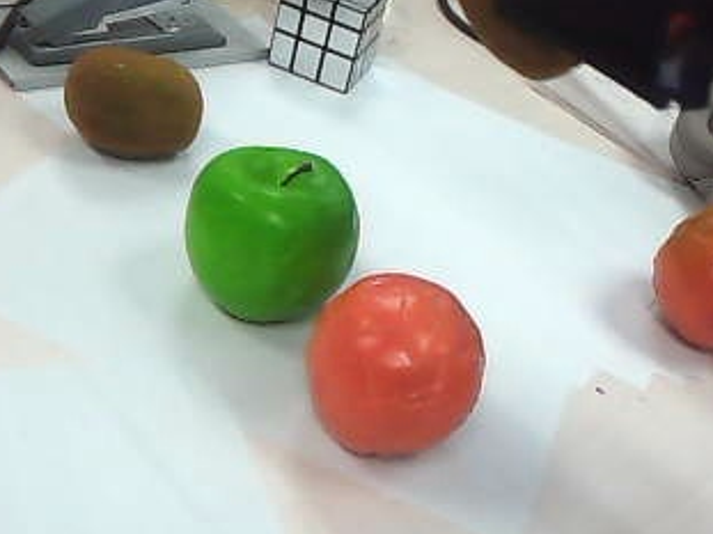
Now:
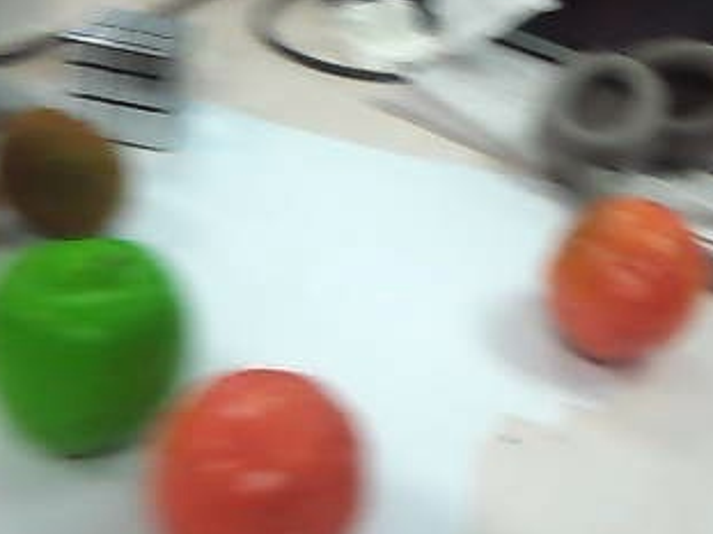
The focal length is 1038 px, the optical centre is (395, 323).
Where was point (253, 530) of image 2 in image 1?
[387, 397]
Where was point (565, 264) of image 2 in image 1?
[676, 253]
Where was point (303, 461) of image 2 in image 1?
[435, 352]
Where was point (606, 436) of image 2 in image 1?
[685, 405]
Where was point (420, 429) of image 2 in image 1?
[525, 364]
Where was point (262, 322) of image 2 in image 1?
[407, 250]
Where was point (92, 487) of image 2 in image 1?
[254, 348]
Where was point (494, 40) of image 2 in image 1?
hidden
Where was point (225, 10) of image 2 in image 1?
out of view
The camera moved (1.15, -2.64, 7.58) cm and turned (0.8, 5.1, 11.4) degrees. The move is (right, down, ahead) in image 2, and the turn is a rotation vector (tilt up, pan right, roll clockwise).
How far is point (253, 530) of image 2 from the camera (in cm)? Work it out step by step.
Match in image 1: (387, 397)
Lens distortion: small
Without the rotation = (387, 397) rotated by (-0.8, -5.1, -11.4) degrees = (311, 421)
Shift in y = 421 - 530 = -109 px
Pixels from centre = 421 - 323 = 98 px
Depth = (focal length * move down - pixels from centre * move ahead) / shift = (1038 * (-2.64) - 98 * 7.58) / (-109) = (-2740.32 - 742.84) / (-109) = -3483.16 / (-109) = 32.0 cm
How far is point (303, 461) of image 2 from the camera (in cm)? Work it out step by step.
Match in image 1: (435, 352)
Lens distortion: small
Without the rotation = (435, 352) rotated by (-0.8, -5.1, -11.4) degrees = (350, 367)
Shift in y = 367 - 461 = -94 px
Pixels from centre = 367 - 323 = 44 px
Depth = (focal length * move down - pixels from centre * move ahead) / shift = (1038 * (-2.64) - 44 * 7.58) / (-94) = (-2740.32 - 333.52) / (-94) = -3073.84 / (-94) = 32.7 cm
